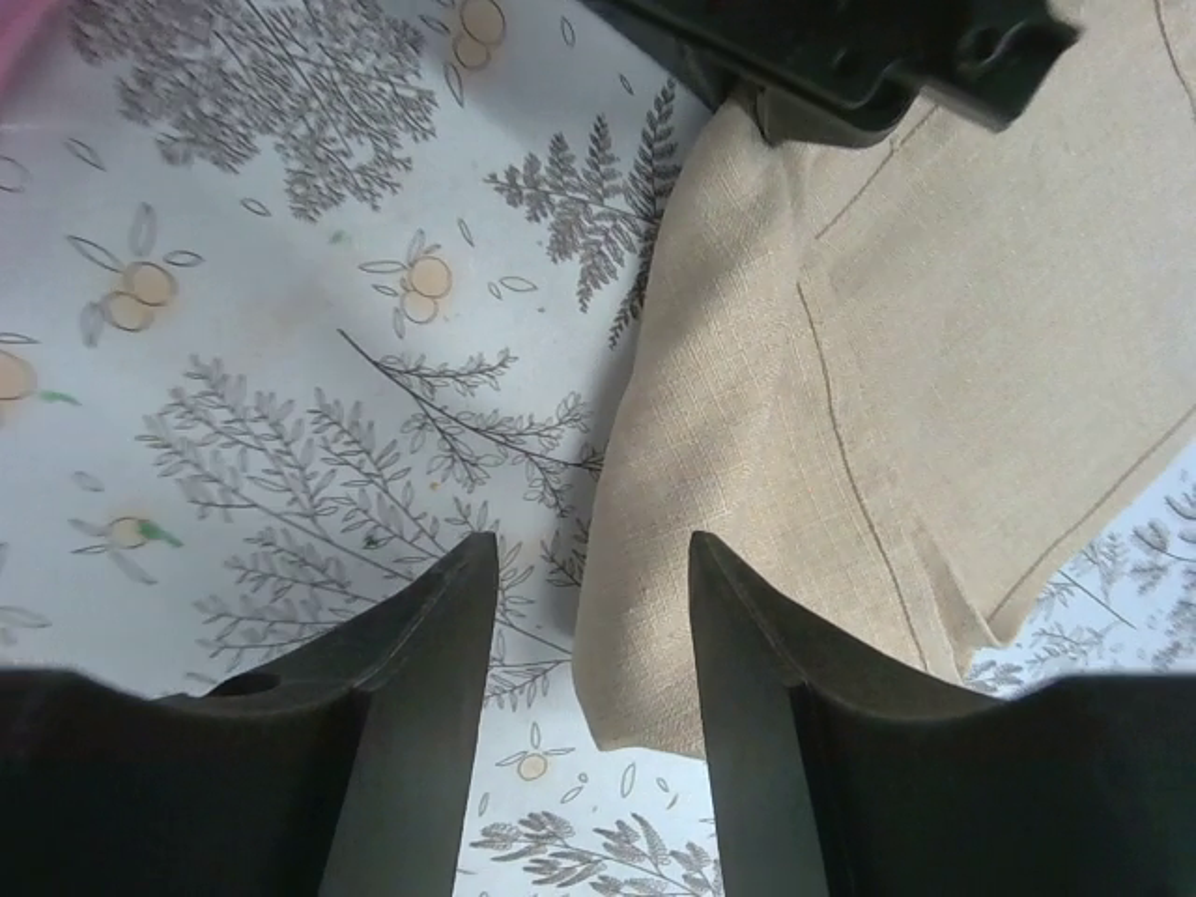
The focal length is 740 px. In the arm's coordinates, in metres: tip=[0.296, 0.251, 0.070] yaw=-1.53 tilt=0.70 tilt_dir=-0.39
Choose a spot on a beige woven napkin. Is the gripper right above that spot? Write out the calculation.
Beige woven napkin: at (916, 363)
Where the gripper would land: (525, 478)
Gap right in the image ≈ 0.128 m
Gap up in the image ≈ 0.026 m
Image right, in the arm's axes = (cos(yaw), sin(yaw)) = (cos(-1.53), sin(-1.53)) = (0.041, -0.999)
Image up, in the arm's axes = (-sin(yaw), cos(yaw)) = (0.999, 0.041)
Move = gap right · image right + gap up · image up = 0.128 · (0.041, -0.999) + 0.026 · (0.999, 0.041) = (0.031, -0.127) m
New position = tip + move = (0.296, 0.251) + (0.031, -0.127) = (0.327, 0.124) m
Length of the move = √(0.031² + (-0.127)²) = 0.131 m
Lined up (within 0.02 m)? 0.131 ≥ 0.02, so no
